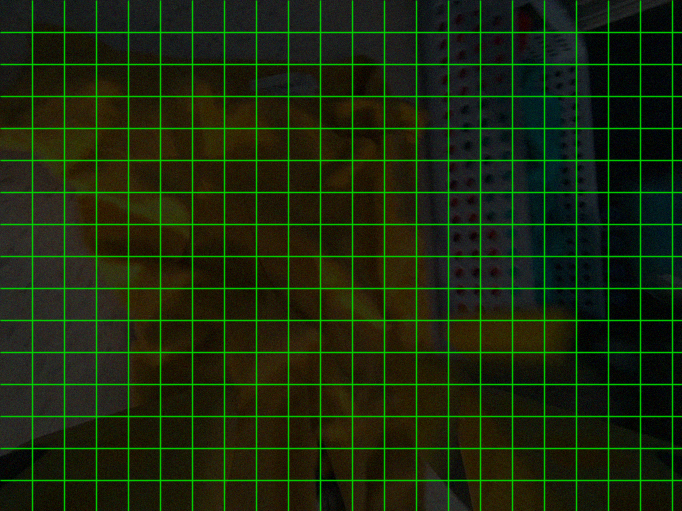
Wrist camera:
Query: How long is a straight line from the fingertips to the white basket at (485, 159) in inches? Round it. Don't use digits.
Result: eleven inches
